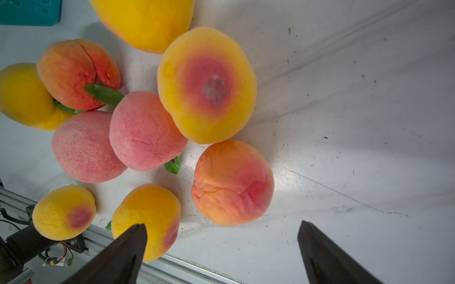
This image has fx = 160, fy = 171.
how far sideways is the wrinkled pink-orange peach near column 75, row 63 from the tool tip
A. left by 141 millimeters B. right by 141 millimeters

A

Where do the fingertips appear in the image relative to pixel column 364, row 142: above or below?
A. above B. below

B

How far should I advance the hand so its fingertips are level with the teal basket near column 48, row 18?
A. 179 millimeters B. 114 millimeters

A

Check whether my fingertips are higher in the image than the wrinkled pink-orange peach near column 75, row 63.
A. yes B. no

B

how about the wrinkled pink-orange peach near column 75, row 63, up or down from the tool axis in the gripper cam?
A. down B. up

B

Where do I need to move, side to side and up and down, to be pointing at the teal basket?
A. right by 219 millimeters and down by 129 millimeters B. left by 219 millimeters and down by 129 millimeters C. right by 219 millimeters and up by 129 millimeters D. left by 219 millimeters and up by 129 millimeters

D

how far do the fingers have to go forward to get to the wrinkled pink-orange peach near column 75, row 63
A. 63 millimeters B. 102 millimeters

B

